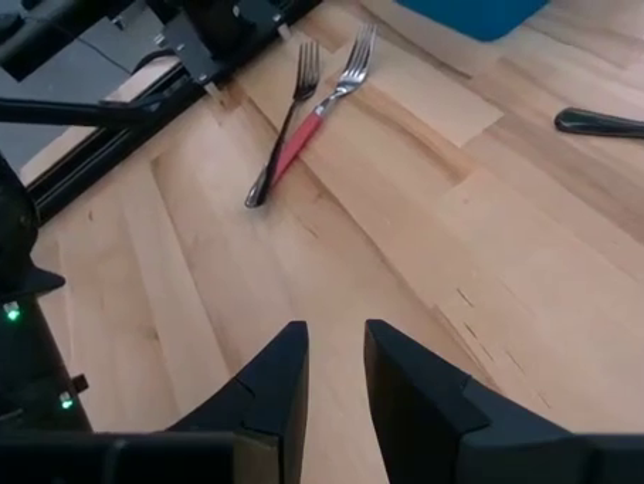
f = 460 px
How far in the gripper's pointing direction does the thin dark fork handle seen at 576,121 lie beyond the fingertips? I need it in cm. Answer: 22 cm
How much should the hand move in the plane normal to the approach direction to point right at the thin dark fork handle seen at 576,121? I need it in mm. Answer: right by 173 mm / up by 35 mm
